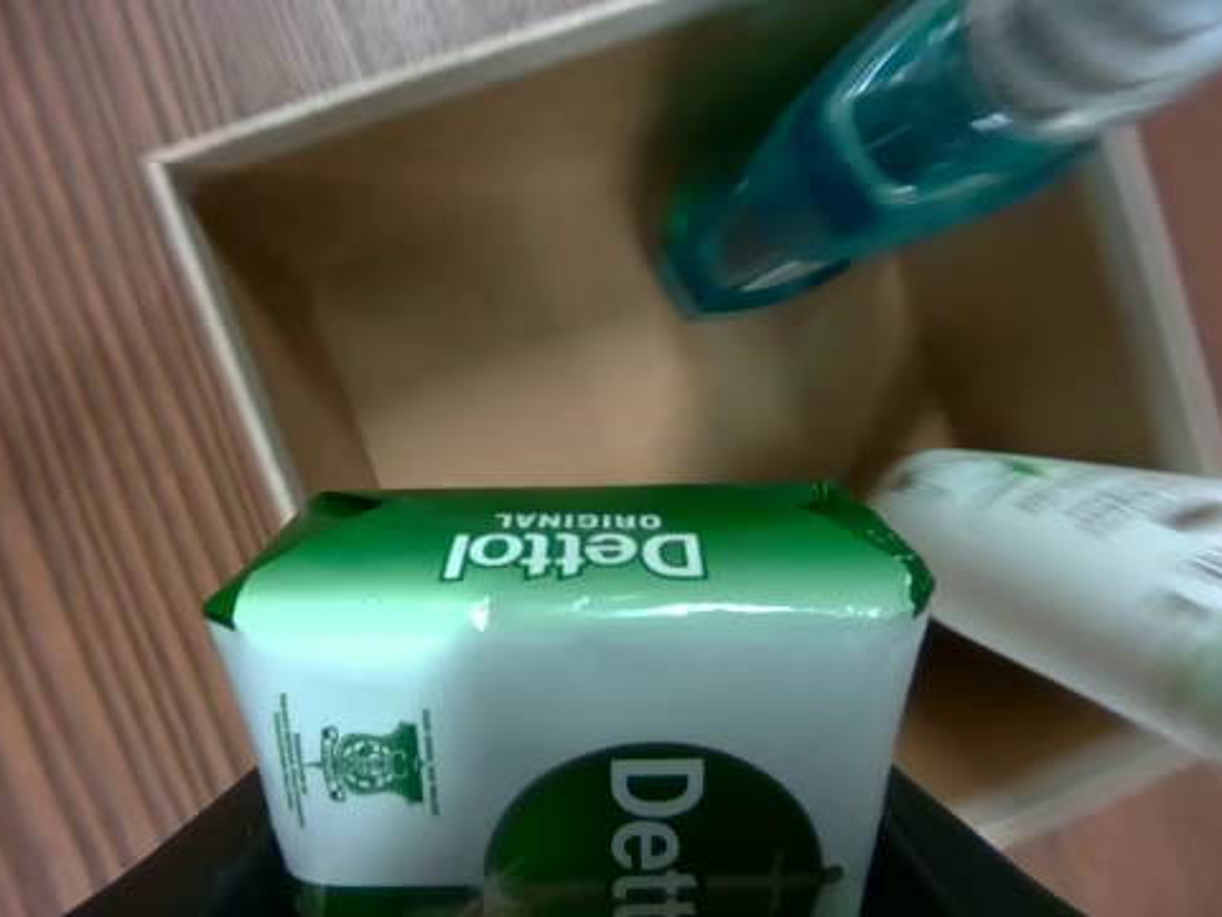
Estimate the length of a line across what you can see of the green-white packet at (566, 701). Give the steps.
Physical span ≈ 5.2 cm
Opposite edges: (240, 701), (902, 701)
Apparent span = 902 - 240 = 662 px
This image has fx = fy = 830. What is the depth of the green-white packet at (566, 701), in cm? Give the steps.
Distance = focal length × physical span / apparent span = 830 × 5.2 / 662 = 6.5 cm
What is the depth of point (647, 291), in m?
0.262
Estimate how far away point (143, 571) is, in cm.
24.9
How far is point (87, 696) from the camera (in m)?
0.249
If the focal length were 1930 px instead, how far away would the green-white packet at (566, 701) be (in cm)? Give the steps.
Distance = focal length × physical span / apparent span = 1930 × 5.2 / 662 = 15.2 cm
